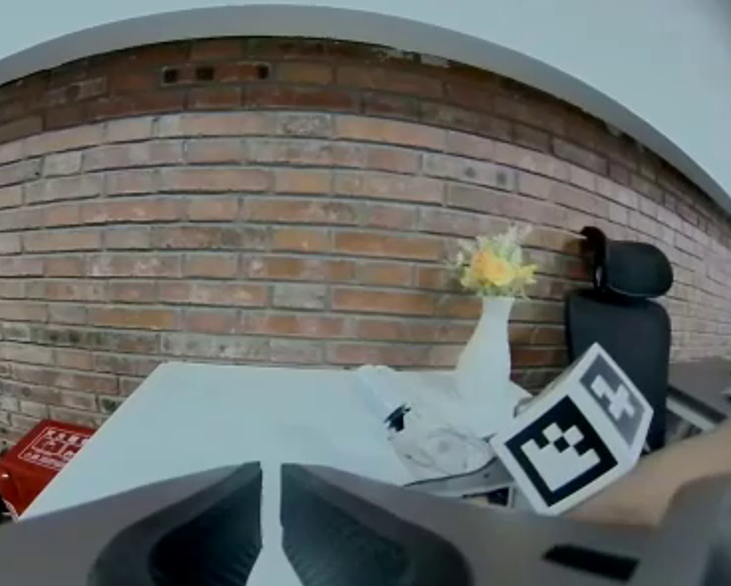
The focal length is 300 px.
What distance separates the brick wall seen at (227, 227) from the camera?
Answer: 0.550 m
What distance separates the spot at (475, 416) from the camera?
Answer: 0.532 m
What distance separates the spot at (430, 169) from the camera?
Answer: 0.646 m
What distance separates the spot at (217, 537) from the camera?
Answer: 0.063 m
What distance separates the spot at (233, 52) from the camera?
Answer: 0.497 m
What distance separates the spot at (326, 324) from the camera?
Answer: 0.636 m
